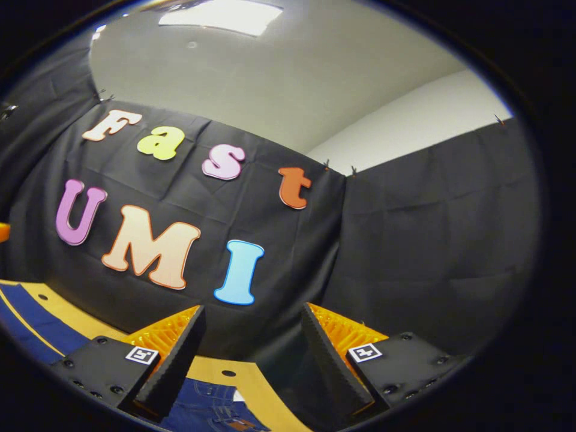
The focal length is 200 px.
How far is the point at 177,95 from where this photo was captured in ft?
5.41

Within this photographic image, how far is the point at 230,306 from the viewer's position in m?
0.68

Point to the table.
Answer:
[255,390]

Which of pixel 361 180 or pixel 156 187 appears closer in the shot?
pixel 156 187

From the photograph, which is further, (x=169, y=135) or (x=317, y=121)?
(x=317, y=121)

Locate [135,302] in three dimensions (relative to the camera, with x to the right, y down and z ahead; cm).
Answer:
(-58.0, 39.3, 50.1)

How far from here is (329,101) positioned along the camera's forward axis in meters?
1.78

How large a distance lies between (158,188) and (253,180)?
452 millimetres

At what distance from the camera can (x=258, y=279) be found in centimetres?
77.1

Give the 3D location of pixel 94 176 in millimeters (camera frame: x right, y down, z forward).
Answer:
(-856, -222, 511)

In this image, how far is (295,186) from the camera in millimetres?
1023

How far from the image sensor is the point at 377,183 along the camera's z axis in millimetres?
1043

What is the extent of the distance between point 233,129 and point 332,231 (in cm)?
86.8

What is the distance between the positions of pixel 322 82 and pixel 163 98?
1974mm

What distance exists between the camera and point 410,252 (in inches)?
26.96

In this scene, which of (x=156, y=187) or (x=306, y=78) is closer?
(x=156, y=187)

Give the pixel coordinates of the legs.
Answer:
[21, 312]

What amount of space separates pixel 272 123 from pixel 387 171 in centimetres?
179.4

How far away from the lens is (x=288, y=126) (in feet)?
7.44
